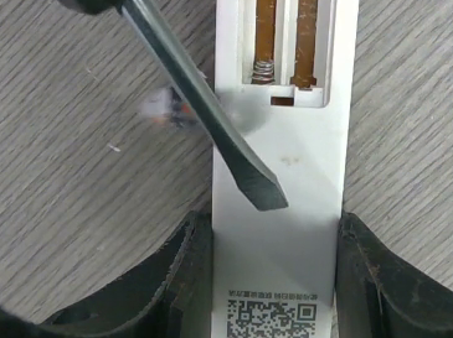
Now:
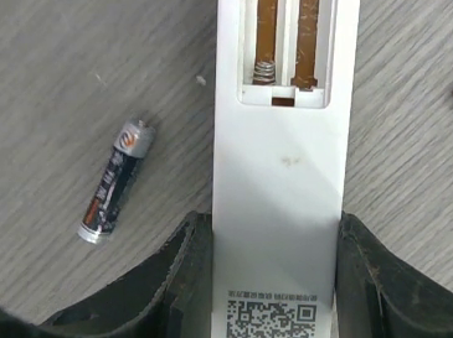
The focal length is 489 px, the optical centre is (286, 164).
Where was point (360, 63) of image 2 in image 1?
[378, 58]
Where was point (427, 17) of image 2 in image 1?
[452, 7]
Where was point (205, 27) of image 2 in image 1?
[207, 17]
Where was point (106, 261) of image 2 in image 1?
[96, 273]
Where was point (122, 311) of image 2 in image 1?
on the gripper
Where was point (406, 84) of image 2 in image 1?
[428, 81]
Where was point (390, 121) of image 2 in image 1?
[410, 122]
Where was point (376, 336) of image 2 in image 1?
on the gripper
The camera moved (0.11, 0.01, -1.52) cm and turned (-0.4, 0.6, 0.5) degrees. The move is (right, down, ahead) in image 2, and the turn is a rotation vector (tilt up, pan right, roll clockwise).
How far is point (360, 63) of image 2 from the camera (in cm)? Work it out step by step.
Same point in image 1: (378, 58)
Lens distortion: small
Without the rotation = (378, 58) rotated by (0.4, -0.6, -0.5) degrees = (372, 54)
Shift in x = 372 - 360 = 12 px
Pixels from centre = 372 - 286 = 86 px
Depth = (focal length · move right - pixels from centre · move ahead) / shift = (489 · 0.11 - 86 · (-1.52)) / 12 = (53.79 - (-130.72)) / 12 = 184.51 / 12 = 15.4 cm
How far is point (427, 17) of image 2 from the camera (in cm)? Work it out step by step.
Same point in image 1: (452, 7)
Lens distortion: small
Without the rotation = (452, 7) rotated by (0.4, -0.6, -0.5) degrees = (445, 2)
Shift in x = 445 - 427 = 18 px
Pixels from centre = 445 - 286 = 159 px
Depth = (focal length · move right - pixels from centre · move ahead) / shift = (489 · 0.11 - 159 · (-1.52)) / 18 = (53.79 - (-241.68)) / 18 = 295.47 / 18 = 16.4 cm
